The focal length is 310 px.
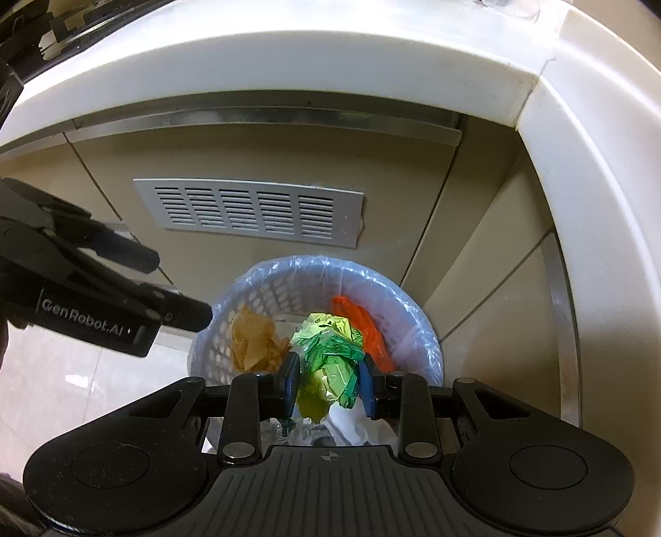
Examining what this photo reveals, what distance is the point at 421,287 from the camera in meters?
0.361

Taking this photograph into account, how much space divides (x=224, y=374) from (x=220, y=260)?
0.145m

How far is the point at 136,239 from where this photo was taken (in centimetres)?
36.4

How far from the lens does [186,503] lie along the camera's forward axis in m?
0.037

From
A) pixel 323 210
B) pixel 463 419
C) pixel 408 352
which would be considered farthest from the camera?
pixel 408 352

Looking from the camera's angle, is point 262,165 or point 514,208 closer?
point 514,208

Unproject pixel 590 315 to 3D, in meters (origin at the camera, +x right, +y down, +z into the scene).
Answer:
(0.089, 0.015, 0.078)

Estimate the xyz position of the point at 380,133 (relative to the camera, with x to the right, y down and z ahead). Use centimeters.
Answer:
(3.4, -9.1, 19.5)

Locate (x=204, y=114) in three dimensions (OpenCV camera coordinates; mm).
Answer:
(-91, -113, 194)

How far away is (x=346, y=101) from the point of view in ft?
0.579

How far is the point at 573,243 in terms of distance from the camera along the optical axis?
0.092m

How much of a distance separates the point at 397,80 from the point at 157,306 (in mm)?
159

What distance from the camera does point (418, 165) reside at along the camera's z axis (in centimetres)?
21.2

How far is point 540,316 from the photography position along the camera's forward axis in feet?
0.462

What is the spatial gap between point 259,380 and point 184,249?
0.330 metres

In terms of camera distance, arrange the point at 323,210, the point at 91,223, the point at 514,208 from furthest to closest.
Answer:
the point at 323,210 > the point at 514,208 > the point at 91,223

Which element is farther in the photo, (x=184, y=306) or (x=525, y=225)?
(x=525, y=225)

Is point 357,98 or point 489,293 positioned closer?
point 357,98

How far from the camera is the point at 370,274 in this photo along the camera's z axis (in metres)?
0.327

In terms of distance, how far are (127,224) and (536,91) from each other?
0.424m

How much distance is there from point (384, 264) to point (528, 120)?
224 millimetres

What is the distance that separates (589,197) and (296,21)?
16.0 centimetres

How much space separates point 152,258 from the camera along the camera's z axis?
0.198 m
